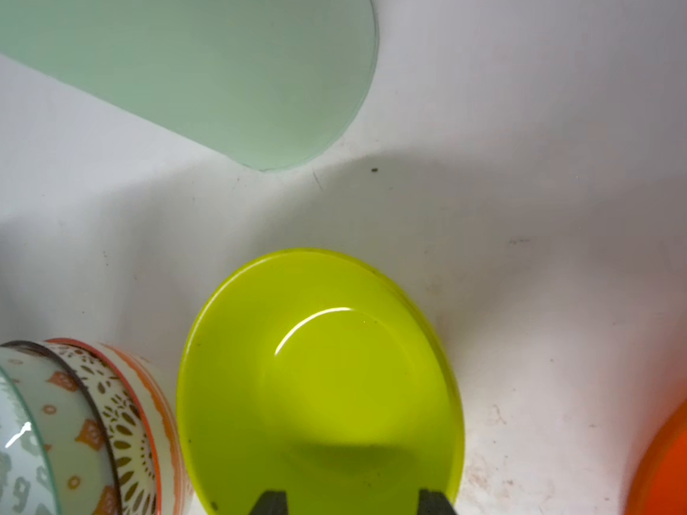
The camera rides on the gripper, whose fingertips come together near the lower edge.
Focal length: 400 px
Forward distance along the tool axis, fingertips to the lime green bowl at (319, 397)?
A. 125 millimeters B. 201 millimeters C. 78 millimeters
C
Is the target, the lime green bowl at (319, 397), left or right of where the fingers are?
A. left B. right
A
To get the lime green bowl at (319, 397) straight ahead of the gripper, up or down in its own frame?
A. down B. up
A
